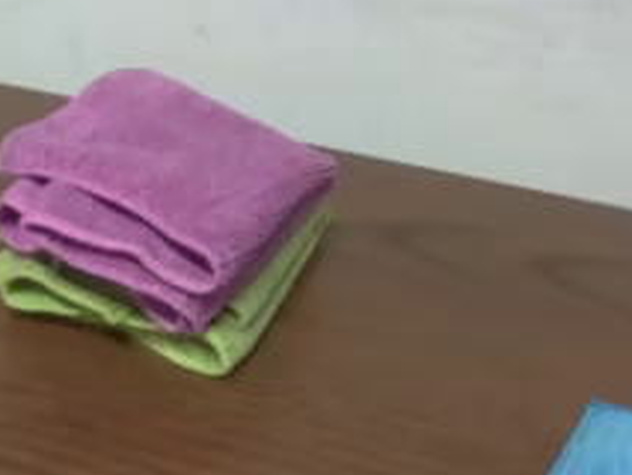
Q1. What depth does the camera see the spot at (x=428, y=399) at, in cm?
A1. 40.7

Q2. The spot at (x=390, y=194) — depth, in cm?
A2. 58.1

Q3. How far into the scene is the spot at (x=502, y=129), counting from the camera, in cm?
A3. 63.6

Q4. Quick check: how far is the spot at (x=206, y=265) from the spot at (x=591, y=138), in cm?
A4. 34.0

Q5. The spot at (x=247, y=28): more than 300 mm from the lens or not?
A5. Yes.

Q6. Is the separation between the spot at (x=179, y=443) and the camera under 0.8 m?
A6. Yes.

